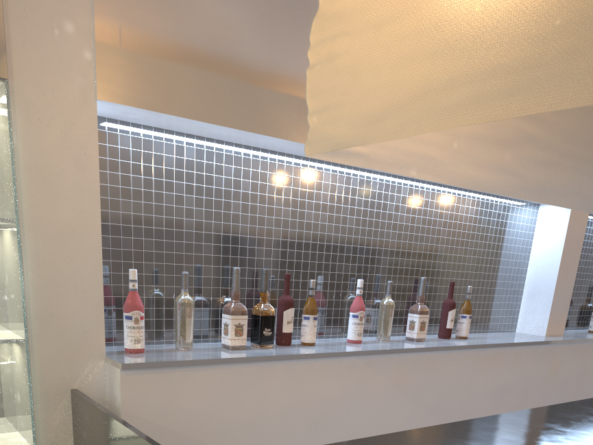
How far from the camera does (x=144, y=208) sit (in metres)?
1.37

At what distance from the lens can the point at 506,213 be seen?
7.22ft

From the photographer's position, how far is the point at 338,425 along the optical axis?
145cm

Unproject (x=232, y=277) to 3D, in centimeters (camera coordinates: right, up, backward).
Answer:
(-16, -13, -150)

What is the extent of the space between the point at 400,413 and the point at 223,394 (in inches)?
24.2

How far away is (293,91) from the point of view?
1463mm

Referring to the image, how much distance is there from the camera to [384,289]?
1.84 meters

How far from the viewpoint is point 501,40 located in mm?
545

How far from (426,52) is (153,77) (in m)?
0.77

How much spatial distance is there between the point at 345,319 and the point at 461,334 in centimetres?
45

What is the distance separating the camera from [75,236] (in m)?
1.14

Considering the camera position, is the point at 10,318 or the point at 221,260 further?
the point at 221,260

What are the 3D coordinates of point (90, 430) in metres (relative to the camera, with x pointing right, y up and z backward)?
(-0.40, -0.37, -1.01)

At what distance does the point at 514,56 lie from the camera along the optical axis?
1.75 ft

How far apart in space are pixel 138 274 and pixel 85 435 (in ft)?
1.38

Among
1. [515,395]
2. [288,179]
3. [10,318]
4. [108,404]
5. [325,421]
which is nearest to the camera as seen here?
[10,318]

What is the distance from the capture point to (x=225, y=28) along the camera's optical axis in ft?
4.46

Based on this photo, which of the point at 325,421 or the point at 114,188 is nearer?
the point at 114,188

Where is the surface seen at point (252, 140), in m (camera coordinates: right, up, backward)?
(-0.10, 0.17, -1.47)

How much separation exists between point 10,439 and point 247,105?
2.81 feet

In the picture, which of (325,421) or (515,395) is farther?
(515,395)

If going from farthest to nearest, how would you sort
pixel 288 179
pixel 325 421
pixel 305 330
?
1. pixel 288 179
2. pixel 305 330
3. pixel 325 421

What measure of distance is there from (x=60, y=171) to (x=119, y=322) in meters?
0.35
